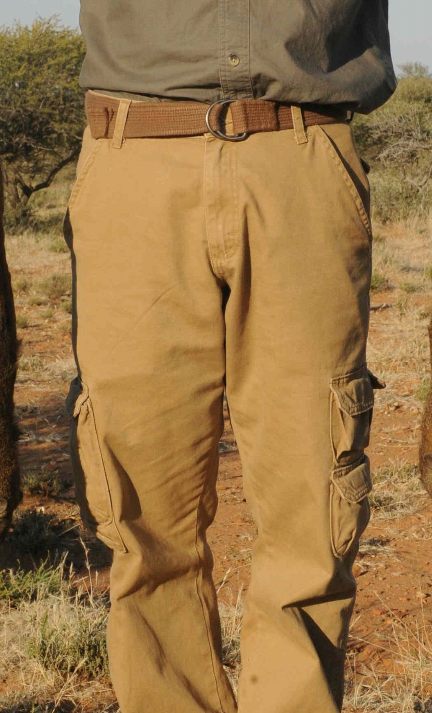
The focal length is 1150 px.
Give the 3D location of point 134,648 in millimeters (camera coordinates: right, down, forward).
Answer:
(-207, 734, 3048)

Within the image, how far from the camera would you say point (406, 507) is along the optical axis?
6800 mm

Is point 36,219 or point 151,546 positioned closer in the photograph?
point 151,546

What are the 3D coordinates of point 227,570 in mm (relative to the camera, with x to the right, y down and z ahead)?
(54, 1030, 5793)

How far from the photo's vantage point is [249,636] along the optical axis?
3.03 meters

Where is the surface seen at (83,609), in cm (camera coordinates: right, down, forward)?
(-57, 108, 514)

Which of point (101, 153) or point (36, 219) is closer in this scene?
point (101, 153)

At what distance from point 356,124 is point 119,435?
23.3 meters

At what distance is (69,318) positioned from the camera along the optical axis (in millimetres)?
13087

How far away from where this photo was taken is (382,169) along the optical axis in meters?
24.8

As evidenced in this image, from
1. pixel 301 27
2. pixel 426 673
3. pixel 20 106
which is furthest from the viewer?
pixel 20 106

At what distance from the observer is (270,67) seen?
8.72 feet

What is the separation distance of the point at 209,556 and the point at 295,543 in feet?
1.04

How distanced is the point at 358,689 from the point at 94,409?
2.01 m

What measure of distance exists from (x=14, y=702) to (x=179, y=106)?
2.58 m

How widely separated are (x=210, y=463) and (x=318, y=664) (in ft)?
1.80

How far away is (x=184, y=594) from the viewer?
310 centimetres

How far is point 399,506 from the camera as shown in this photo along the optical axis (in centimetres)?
680

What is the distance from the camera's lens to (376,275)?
14675 millimetres

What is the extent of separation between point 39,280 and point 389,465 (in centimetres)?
844

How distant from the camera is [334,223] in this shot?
279cm

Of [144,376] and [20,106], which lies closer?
[144,376]

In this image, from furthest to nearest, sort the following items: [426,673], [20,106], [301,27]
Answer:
[20,106], [426,673], [301,27]
